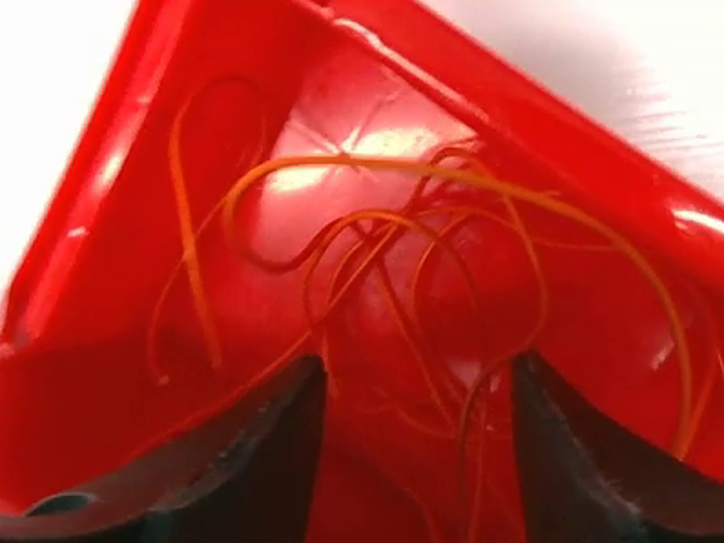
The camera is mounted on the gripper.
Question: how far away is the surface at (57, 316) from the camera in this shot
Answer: 166 mm

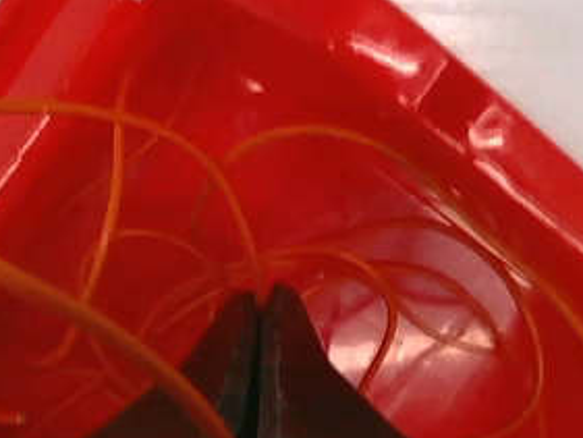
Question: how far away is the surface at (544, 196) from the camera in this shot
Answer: 115 mm

